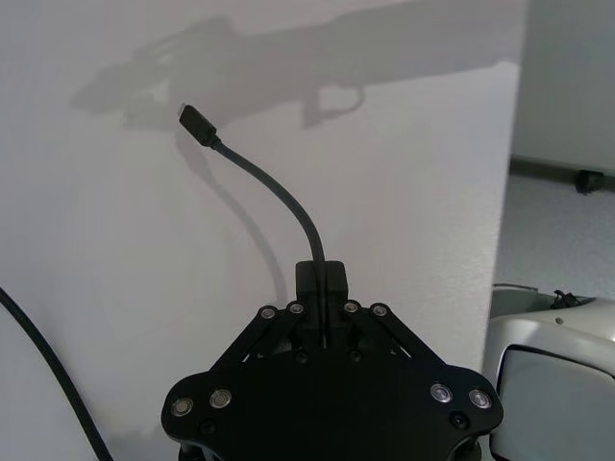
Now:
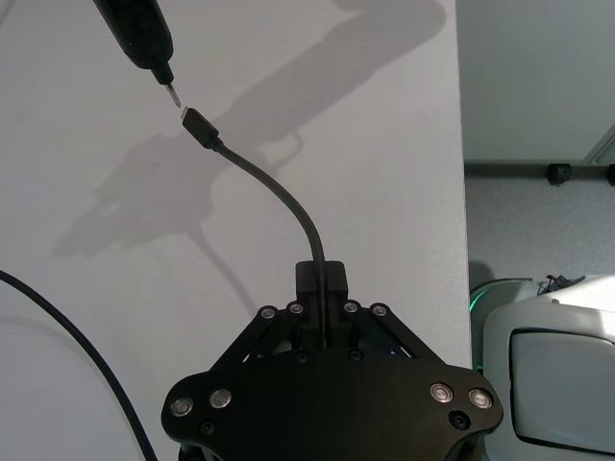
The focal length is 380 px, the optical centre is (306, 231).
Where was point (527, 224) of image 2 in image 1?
[543, 230]
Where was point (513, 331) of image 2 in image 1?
[509, 347]
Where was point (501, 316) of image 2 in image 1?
[498, 327]
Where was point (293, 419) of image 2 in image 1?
on the gripper
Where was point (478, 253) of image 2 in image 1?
hidden
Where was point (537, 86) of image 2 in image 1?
[588, 84]
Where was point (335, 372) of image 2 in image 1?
on the gripper
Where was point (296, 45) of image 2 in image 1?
out of view
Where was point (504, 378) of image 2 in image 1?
hidden
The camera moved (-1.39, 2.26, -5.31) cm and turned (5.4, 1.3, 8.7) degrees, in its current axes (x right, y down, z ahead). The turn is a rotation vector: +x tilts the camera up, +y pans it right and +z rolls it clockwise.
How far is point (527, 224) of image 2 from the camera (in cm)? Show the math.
In image 1: (543, 230)
Lens distortion: small
With the camera's turn undone = (543, 230) rotated by (-5.4, -1.3, -8.7) degrees = (531, 231)
Parallax in y = 231 - 224 = 7 px, too small to triangulate
Depth: about 135.8 cm
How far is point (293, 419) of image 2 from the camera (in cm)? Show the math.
In image 1: it moves with the camera, so can't triangulate
Depth: about 9.9 cm
